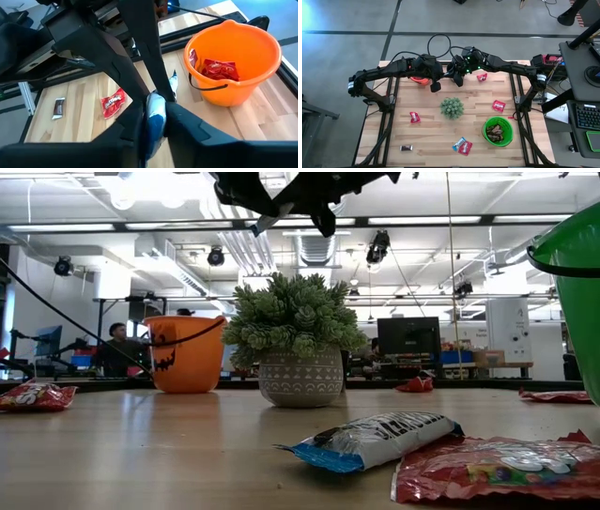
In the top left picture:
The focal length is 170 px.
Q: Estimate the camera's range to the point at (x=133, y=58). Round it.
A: I'd estimate 22 inches.
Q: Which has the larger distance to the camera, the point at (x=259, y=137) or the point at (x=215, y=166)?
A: The point at (x=259, y=137), I'd say.
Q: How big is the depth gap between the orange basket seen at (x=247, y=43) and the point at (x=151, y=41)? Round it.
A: Just about 11 inches.
